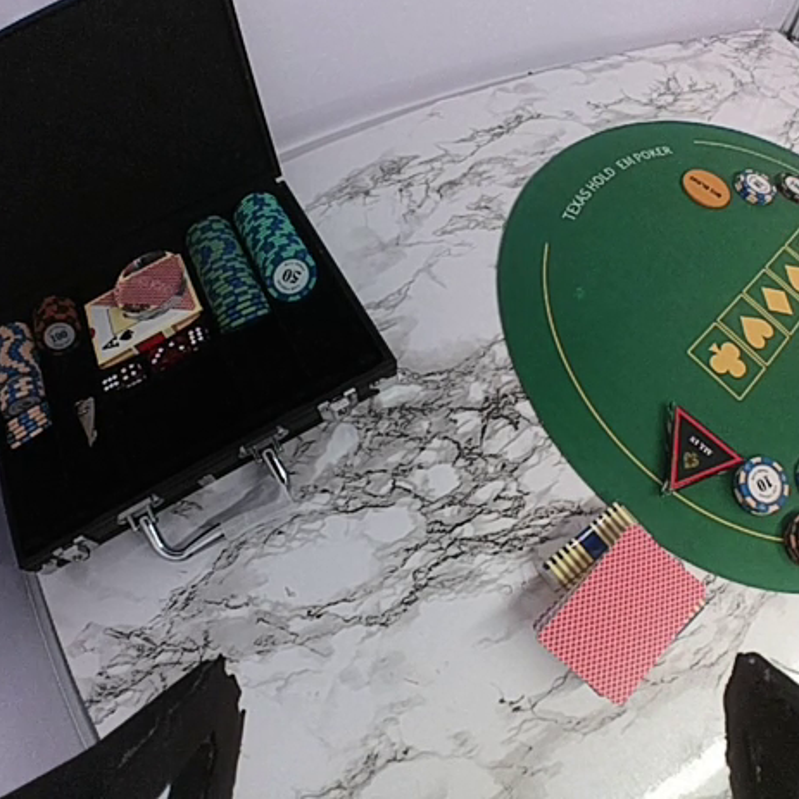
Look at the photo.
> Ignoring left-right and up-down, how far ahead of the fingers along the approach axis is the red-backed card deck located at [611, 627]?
About 16 cm along the axis.
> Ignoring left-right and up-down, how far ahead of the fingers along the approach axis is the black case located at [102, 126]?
About 32 cm along the axis.
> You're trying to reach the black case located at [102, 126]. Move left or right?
The black case located at [102, 126]? left.
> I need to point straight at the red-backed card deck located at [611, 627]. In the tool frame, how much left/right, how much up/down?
Move the gripper 8 cm to the right and 16 cm down.
